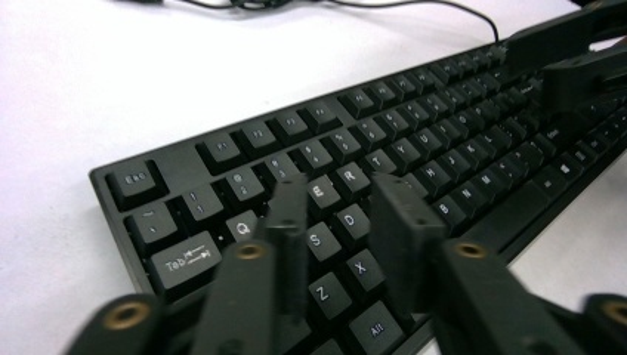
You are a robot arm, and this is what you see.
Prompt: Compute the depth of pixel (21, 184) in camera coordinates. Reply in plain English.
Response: Its depth is about 13.8 cm.

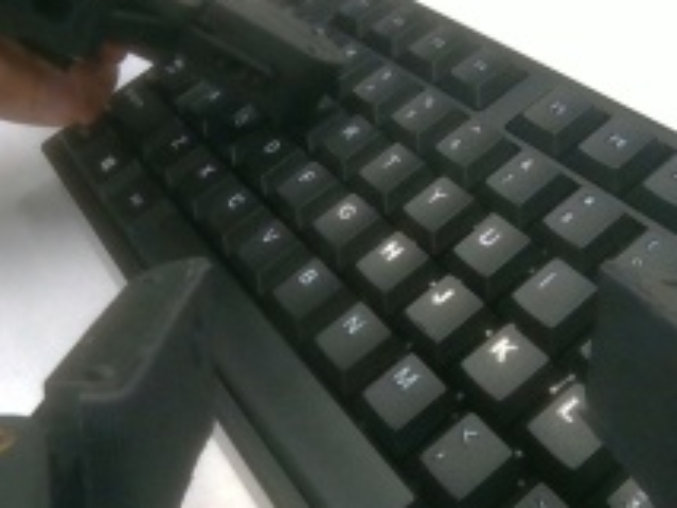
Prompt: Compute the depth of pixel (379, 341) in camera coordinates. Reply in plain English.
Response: Its depth is about 15.3 cm.

